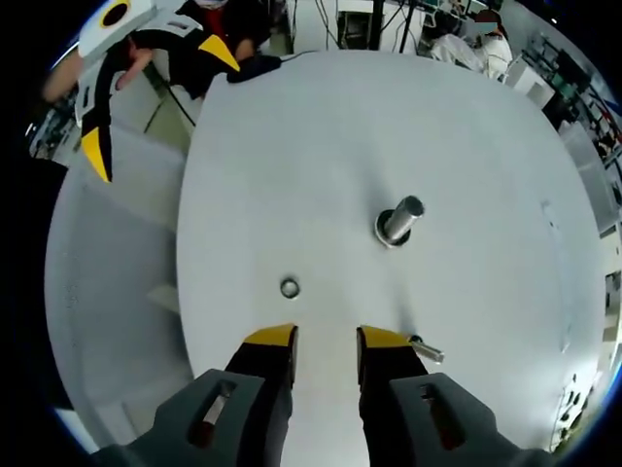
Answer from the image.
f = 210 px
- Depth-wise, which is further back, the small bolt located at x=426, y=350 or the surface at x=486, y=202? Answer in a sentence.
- The surface at x=486, y=202 is farther.
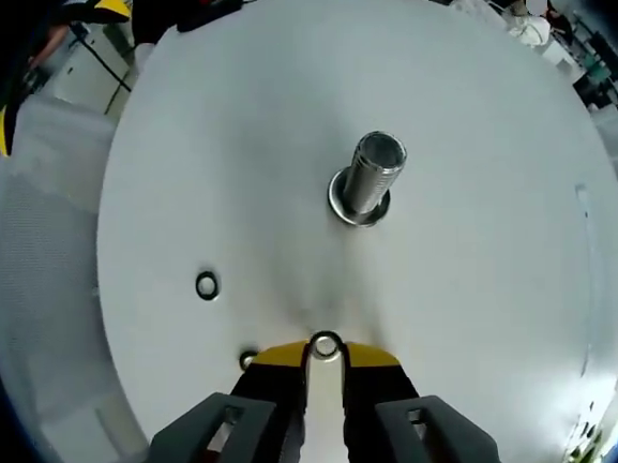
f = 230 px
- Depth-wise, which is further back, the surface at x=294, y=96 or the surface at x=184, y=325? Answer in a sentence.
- The surface at x=294, y=96 is farther.
